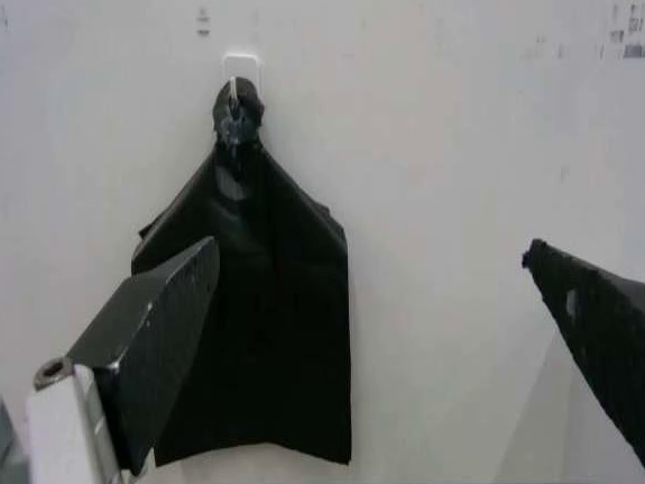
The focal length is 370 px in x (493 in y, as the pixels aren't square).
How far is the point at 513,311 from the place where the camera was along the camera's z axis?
0.548 m

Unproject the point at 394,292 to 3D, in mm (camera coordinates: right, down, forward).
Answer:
(110, 58, 558)

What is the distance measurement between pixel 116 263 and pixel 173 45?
26.6cm

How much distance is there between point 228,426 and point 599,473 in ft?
1.783

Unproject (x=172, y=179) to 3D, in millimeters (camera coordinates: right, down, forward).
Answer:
(-223, -70, 553)

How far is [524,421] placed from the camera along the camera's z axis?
0.579 meters

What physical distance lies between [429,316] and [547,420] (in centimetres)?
23.8

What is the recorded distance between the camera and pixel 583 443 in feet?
1.727

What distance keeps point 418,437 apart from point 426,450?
0.023m

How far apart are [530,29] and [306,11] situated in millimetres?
299

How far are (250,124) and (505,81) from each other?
34.8 centimetres

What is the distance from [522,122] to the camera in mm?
500

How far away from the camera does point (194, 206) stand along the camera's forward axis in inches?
19.98

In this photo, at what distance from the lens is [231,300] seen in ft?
1.748

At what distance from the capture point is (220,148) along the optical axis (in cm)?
49.6

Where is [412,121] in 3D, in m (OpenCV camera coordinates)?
(0.127, -0.126, 0.512)

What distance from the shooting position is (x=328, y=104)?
51.7 centimetres

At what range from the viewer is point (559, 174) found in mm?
508
